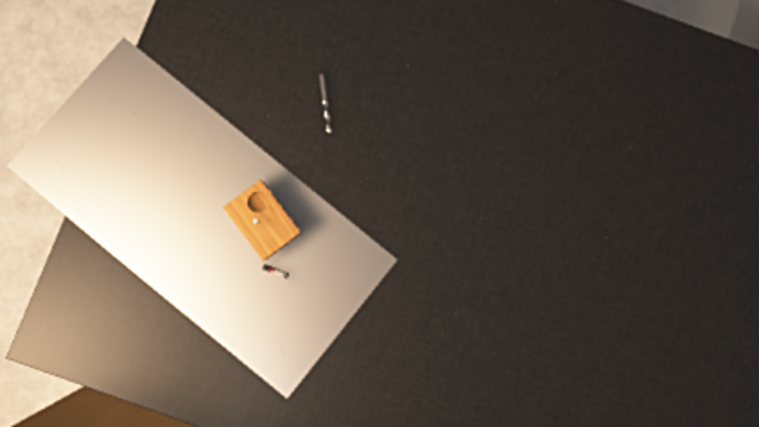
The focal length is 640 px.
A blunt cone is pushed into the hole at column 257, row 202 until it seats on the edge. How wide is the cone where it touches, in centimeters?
Approximately 3.4 centimeters
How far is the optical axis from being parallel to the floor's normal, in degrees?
Approximately 4 degrees
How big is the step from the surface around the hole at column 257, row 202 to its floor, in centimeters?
Approximately 1.6 centimeters
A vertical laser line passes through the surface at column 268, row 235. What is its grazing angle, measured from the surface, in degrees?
Approximately 90 degrees
